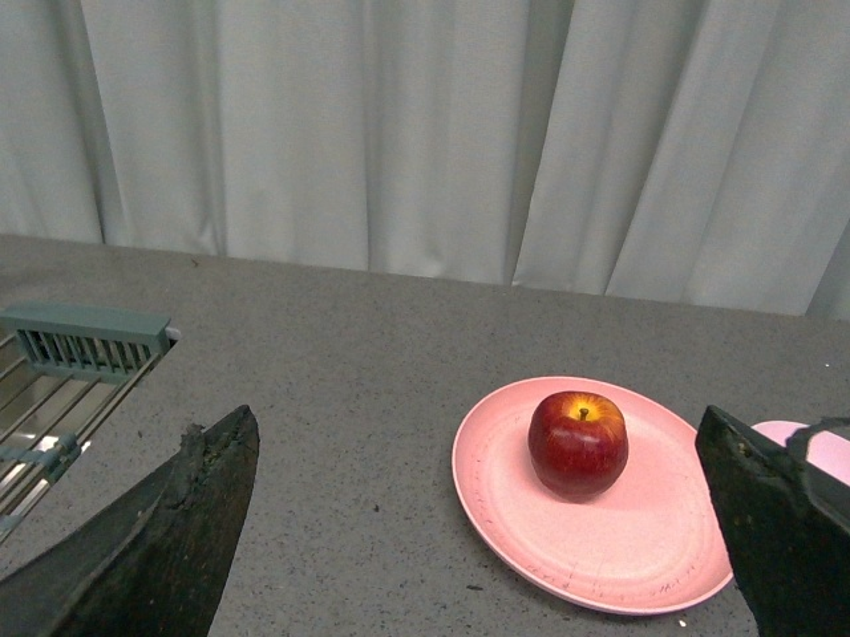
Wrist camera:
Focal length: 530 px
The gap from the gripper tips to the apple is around 31.6 cm.
